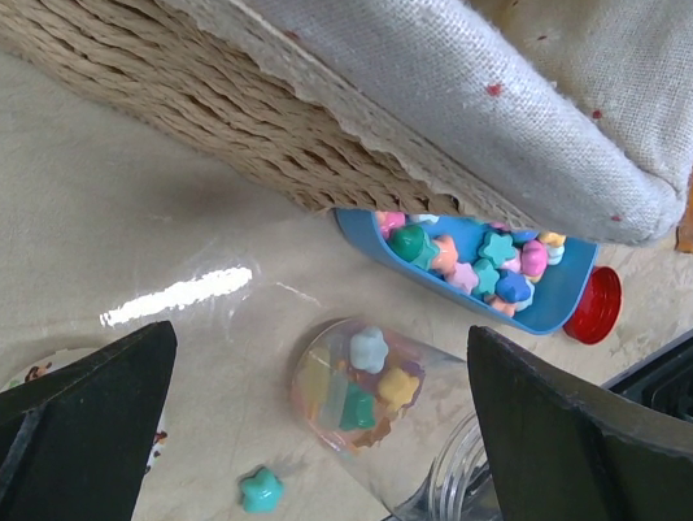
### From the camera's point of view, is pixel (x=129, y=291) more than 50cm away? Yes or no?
no

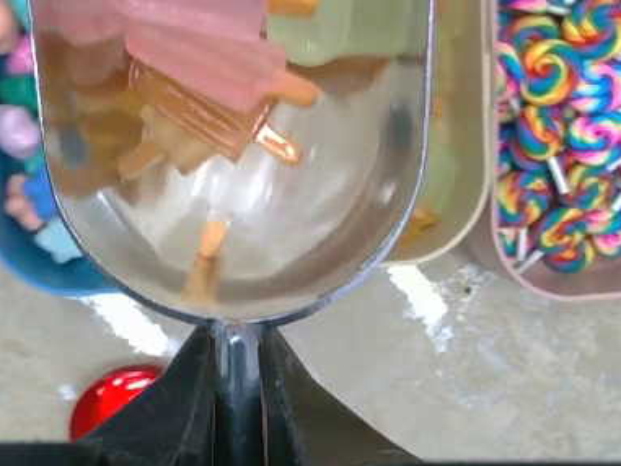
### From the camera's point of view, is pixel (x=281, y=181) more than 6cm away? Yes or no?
yes

